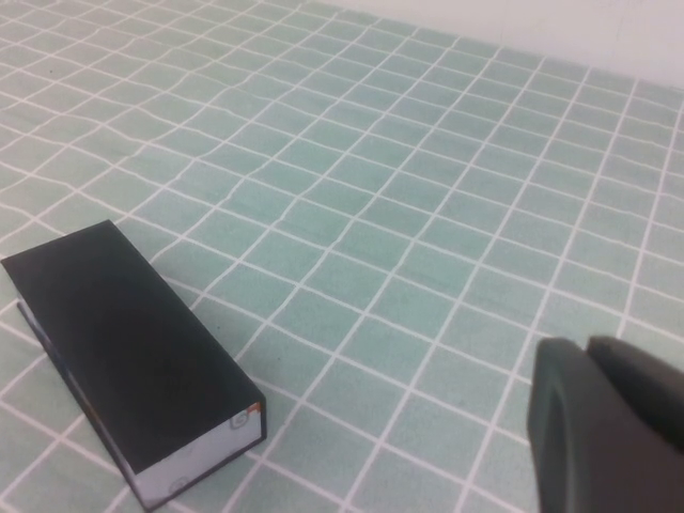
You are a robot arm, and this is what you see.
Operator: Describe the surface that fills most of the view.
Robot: Pale green with a white grid
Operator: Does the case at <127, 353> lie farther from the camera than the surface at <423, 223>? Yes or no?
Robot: no
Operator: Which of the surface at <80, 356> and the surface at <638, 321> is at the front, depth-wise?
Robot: the surface at <80, 356>
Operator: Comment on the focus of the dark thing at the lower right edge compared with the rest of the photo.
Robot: Blurry, out of focus
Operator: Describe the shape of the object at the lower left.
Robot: It is a long, flat rectangular box.
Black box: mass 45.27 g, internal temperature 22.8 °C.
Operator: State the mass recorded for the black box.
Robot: 45.27 g
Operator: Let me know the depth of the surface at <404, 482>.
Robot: 31.5 centimeters
